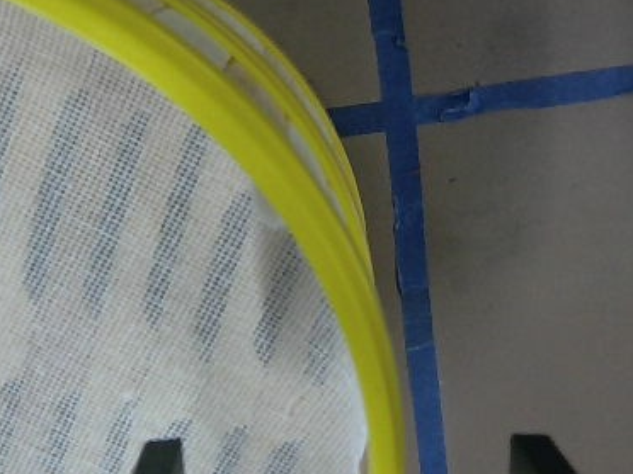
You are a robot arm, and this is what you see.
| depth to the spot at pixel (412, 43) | 0.247 meters |
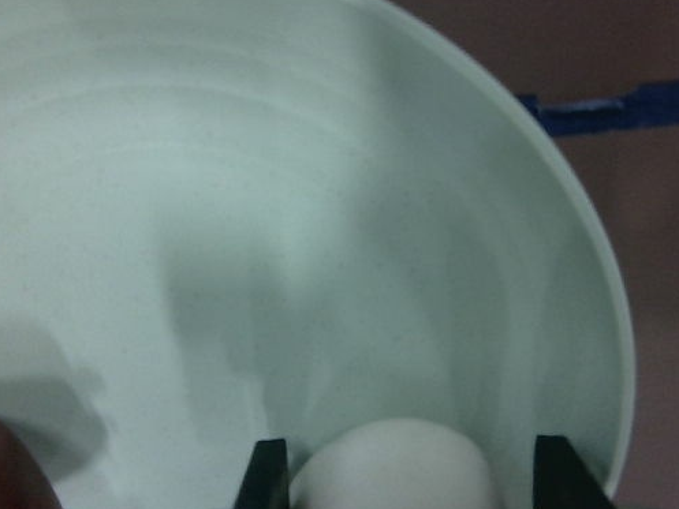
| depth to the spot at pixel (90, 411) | 0.157 meters |
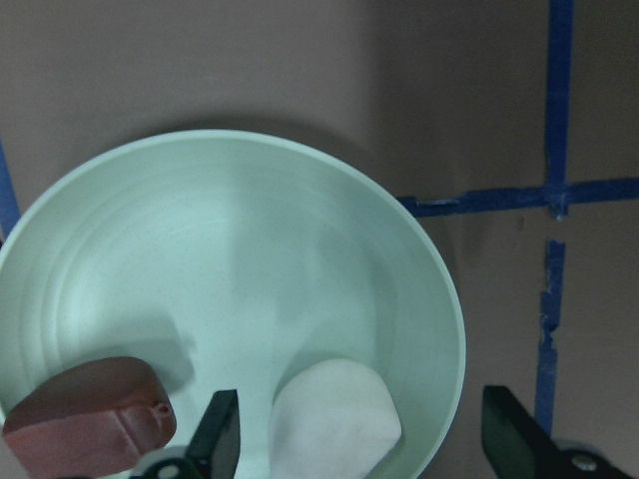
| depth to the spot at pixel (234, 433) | 0.141 meters |
